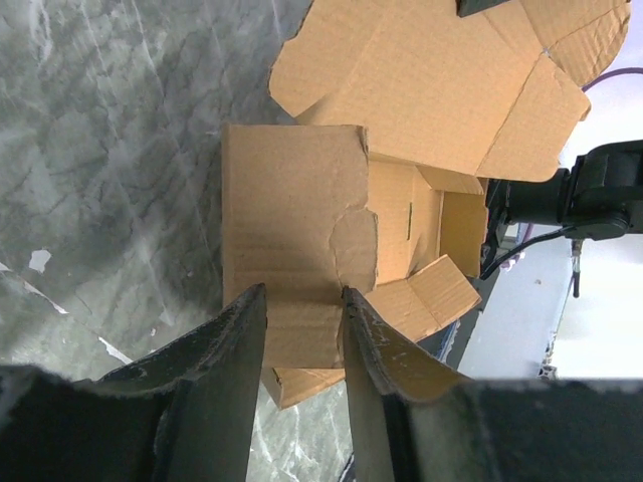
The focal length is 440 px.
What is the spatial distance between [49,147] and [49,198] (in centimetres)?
1.7

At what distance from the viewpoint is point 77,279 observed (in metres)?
0.157

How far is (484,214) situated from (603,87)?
46.5cm

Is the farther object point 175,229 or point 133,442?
point 175,229

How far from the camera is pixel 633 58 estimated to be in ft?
1.939

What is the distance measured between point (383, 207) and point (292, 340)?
0.175m

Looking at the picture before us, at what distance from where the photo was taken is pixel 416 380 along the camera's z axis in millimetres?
73

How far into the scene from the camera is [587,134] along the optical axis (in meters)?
0.710

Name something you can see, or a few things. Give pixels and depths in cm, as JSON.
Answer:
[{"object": "flat cardboard panel", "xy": [293, 221], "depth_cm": 14.9}]

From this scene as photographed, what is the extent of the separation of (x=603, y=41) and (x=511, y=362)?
19.38 inches

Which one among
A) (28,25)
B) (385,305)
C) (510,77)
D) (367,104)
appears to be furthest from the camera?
(385,305)

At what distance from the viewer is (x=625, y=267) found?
100.7 centimetres

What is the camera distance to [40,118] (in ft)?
0.466

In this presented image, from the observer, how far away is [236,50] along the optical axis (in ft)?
0.652

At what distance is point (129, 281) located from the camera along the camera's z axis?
0.564 ft

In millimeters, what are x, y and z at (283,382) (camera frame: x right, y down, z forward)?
(-16, 60, 184)

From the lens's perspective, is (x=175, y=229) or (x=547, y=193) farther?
(x=547, y=193)

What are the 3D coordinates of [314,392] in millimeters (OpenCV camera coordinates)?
(-3, 70, 202)
